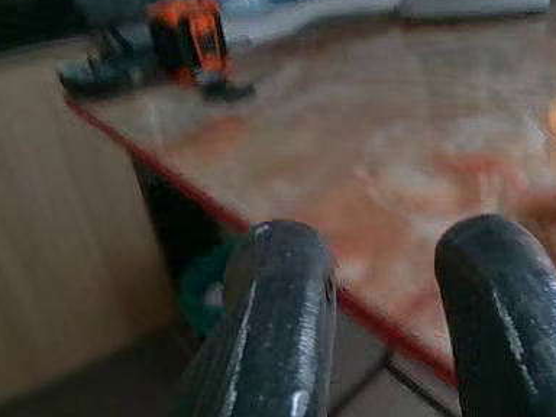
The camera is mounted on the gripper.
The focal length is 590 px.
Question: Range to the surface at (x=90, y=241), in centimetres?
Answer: Looking through the camera, the surface at (x=90, y=241) is about 113.2 centimetres away.

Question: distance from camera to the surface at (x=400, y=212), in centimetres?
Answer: From the viewpoint of this photo, the surface at (x=400, y=212) is 35.6 centimetres away.

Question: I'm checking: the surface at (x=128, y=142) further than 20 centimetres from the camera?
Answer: Yes

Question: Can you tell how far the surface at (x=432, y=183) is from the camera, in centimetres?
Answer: The surface at (x=432, y=183) is at a depth of 38.1 centimetres.

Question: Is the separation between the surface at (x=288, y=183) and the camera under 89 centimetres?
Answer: Yes

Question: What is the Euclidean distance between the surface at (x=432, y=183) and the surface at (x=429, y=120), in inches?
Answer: The distance separating the surface at (x=432, y=183) and the surface at (x=429, y=120) is roughly 4.6 inches.

